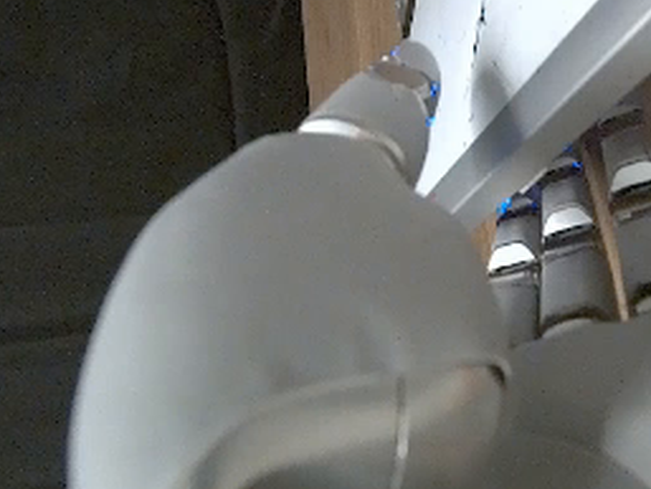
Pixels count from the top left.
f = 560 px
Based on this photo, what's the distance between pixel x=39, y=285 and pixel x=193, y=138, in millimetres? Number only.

179

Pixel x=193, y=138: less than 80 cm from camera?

yes

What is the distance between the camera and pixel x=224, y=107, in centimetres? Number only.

64.9

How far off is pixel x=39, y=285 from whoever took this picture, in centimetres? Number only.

55.8

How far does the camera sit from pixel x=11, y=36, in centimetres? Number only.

62.4

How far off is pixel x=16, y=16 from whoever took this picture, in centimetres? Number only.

63.2

